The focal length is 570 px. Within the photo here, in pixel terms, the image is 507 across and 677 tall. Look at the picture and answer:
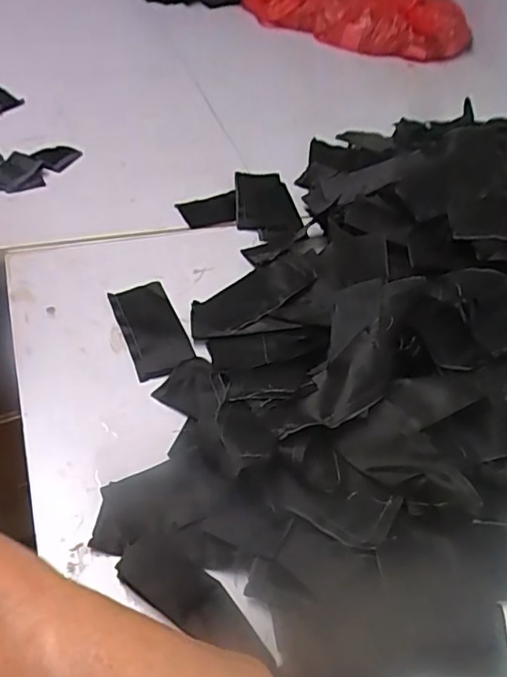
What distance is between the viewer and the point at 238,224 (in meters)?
0.664

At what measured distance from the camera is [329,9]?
110.1 cm

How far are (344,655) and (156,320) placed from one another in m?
0.337

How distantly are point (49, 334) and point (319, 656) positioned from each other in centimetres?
35.5

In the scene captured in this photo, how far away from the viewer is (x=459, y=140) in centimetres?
62.7

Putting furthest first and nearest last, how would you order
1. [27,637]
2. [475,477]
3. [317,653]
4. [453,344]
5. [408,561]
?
[453,344] > [475,477] > [408,561] > [317,653] > [27,637]

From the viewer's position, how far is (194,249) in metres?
0.628

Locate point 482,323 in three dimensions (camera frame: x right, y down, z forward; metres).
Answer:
(0.186, -0.012, 0.464)

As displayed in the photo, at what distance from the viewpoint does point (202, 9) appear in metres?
1.323

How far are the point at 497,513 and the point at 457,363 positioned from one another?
12.1 centimetres

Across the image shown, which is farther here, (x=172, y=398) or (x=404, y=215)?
(x=404, y=215)

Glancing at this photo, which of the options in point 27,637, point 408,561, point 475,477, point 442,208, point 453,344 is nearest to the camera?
point 27,637

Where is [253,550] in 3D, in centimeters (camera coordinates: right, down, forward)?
(0.0, 14.2, 37.0)

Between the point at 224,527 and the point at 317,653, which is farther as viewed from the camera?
the point at 224,527

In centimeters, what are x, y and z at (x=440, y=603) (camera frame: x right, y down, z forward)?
(12.3, 17.4, 36.0)

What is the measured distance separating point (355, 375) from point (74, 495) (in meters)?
0.224

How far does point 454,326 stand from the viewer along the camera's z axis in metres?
0.480

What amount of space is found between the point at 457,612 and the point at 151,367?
305 millimetres

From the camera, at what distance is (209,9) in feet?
4.378

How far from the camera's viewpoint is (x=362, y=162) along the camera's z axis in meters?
0.718

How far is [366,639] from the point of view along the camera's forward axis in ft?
1.100

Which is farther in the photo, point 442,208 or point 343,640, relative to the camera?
point 442,208

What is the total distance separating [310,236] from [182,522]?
15.05 inches
